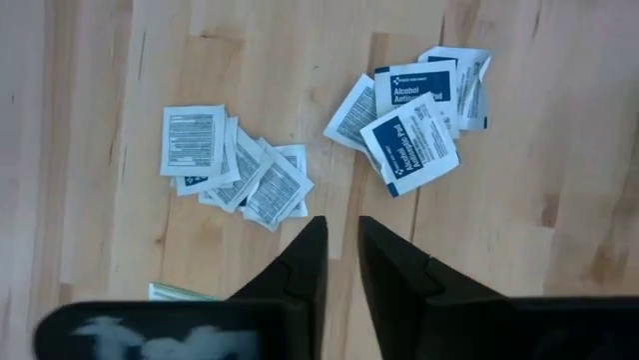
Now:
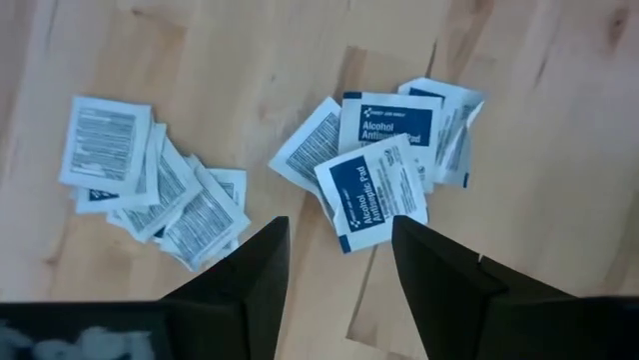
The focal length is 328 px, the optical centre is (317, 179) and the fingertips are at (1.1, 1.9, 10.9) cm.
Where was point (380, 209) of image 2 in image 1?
[418, 157]
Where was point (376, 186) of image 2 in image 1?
[412, 139]
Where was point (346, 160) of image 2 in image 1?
[385, 121]
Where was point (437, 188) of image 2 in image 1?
[463, 133]
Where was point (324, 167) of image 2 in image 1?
[368, 129]
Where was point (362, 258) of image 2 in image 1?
[409, 199]
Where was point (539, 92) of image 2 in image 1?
[538, 43]
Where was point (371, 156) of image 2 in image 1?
[405, 115]
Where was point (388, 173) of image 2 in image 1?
[420, 126]
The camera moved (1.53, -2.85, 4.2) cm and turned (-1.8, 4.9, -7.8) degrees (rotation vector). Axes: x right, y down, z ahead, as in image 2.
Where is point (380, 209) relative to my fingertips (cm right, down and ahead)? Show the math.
In image 1: (418, 157)
Lens distortion: small
Without the rotation = (418, 157) rotated by (1.8, -4.9, 7.8) degrees = (391, 159)
Shift in y = 159 - 209 = -50 px
Pixels from centre = 159 - 179 = -20 px
Depth = (focal length * move down - pixels from centre * move ahead) / shift = (328 * (-2.85) - (-20) * 4.2) / (-50) = (-934.8 - (-84)) / (-50) = -850.8 / (-50) = 17.0 cm
Right of the camera = (x - centre x) * depth / focal length = (380 - 317) * 17.0 / 328 = 3.3 cm
Down from the camera = (y - centre y) * depth / focal length = (209 - 179) * 17.0 / 328 = 1.6 cm
Offset = (right, down, depth) - fingertips = (3.3, 1.6, 17.0) - (1.1, 1.9, 10.9) = (2.2, -0.3, 6.1) cm
Between the fingers? no
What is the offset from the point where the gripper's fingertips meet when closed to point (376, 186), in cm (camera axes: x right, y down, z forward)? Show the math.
In image 1: (412, 139)
Lens distortion: small
Without the rotation = (412, 139) rotated by (1.8, -4.9, 7.8) degrees = (388, 141)
Shift in y = 141 - 186 = -45 px
Pixels from centre = 141 - 179 = -38 px
Depth = (focal length * move down - pixels from centre * move ahead) / shift = (328 * (-2.85) - (-38) * 4.2) / (-45) = (-934.8 - (-159.6)) / (-45) = -775.2 / (-45) = 17.2 cm
Right of the camera = (x - centre x) * depth / focal length = (376 - 317) * 17.2 / 328 = 3.1 cm
Down from the camera = (y - centre y) * depth / focal length = (186 - 179) * 17.2 / 328 = 0.4 cm
Offset = (right, down, depth) - fingertips = (3.1, 0.4, 17.2) - (1.1, 1.9, 10.9) = (2.0, -1.5, 6.3) cm
Between the fingers? no
